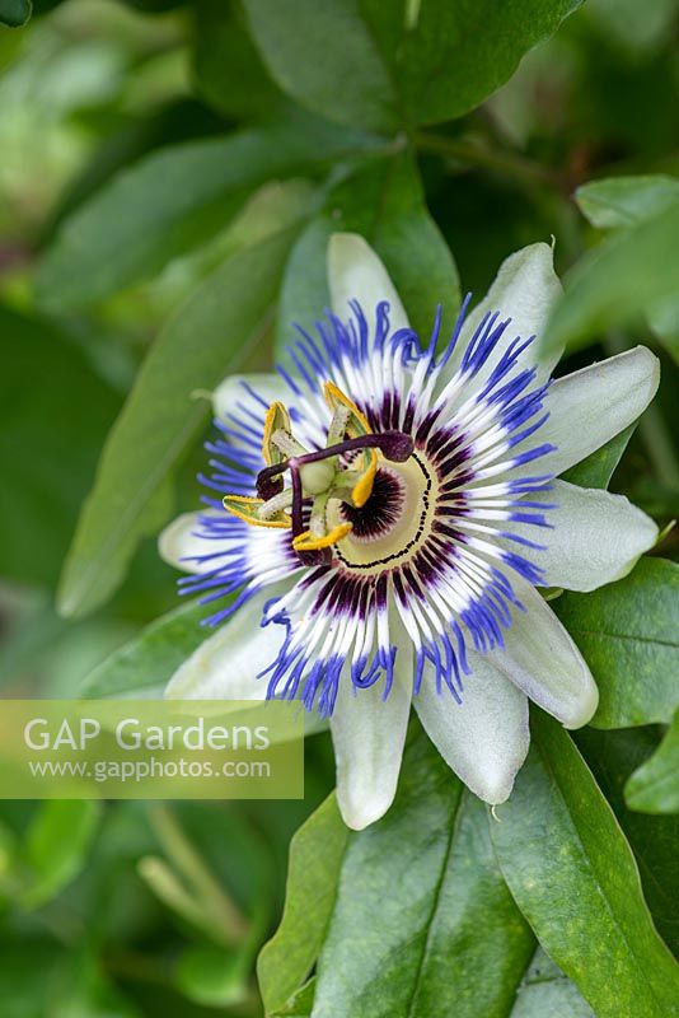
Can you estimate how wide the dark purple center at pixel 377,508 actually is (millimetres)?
approx. 11 millimetres
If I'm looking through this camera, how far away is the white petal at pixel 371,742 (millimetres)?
approx. 265 millimetres
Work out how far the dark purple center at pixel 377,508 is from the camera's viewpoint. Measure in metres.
approx. 0.278 metres
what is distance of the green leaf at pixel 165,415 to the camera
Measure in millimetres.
approx. 320 millimetres
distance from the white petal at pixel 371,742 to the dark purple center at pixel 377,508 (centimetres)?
approx. 3.5 centimetres
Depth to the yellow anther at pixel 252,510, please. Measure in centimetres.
approx. 27.4 centimetres
